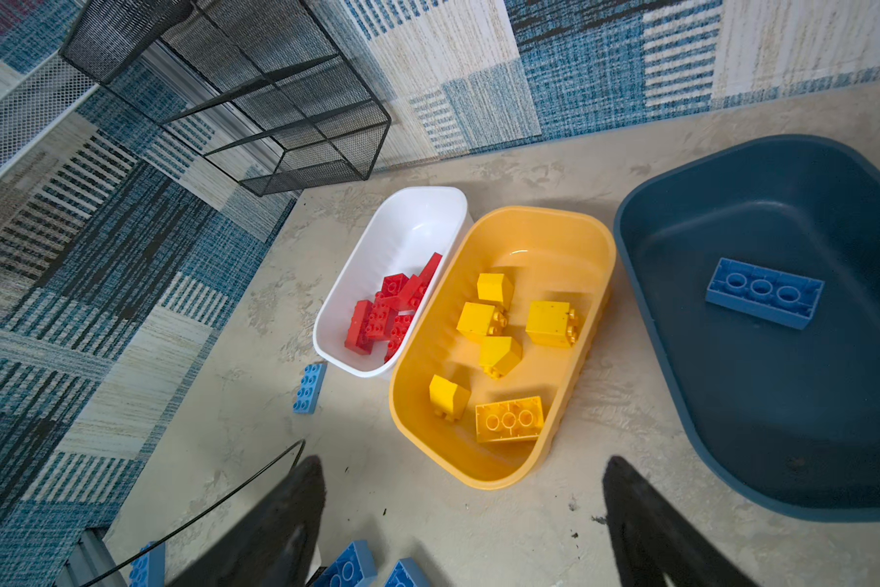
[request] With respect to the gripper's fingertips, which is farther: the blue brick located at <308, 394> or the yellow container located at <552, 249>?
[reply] The blue brick
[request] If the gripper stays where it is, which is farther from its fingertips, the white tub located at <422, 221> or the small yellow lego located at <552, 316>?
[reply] The white tub
